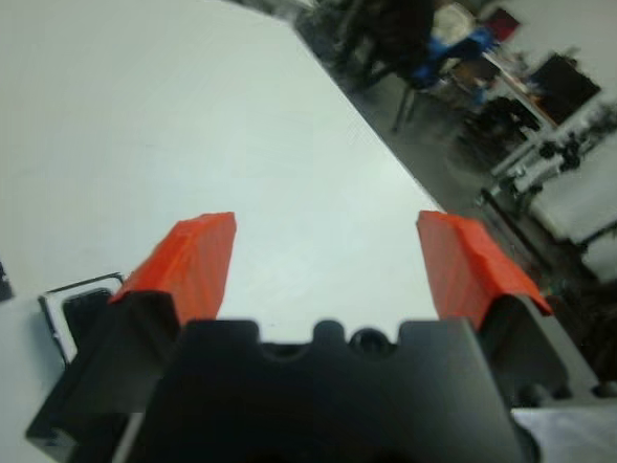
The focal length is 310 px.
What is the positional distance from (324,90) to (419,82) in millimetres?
2068

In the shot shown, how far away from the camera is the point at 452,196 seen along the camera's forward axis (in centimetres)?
247.5

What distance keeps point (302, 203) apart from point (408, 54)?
2.283m

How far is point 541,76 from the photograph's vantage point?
2949 mm

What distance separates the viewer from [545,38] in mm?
3196

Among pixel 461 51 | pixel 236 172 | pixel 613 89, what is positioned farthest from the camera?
pixel 613 89

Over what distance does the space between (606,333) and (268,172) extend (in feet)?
8.427

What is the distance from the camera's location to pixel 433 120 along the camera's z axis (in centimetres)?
337.3

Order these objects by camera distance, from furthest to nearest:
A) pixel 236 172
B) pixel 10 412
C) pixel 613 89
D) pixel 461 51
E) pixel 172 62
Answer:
pixel 613 89 > pixel 461 51 > pixel 172 62 > pixel 236 172 > pixel 10 412

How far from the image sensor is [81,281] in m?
0.242

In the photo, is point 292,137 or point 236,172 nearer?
point 236,172

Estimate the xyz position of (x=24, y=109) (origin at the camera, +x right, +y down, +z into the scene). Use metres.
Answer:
(-0.274, -0.118, 0.315)

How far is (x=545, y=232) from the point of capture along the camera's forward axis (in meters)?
2.943

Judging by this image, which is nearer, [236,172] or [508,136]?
[236,172]

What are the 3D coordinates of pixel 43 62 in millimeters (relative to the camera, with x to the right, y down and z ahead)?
(-295, -188, 363)

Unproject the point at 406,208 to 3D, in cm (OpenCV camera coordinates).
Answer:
(17.3, -3.9, 54.5)

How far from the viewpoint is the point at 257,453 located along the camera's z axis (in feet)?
0.133

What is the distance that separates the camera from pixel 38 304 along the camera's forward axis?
0.219 m

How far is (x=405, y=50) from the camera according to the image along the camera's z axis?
222.8 cm

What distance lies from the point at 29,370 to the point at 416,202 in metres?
0.552

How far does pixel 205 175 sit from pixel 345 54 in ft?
8.646

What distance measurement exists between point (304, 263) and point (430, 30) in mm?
2365

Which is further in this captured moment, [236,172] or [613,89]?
[613,89]
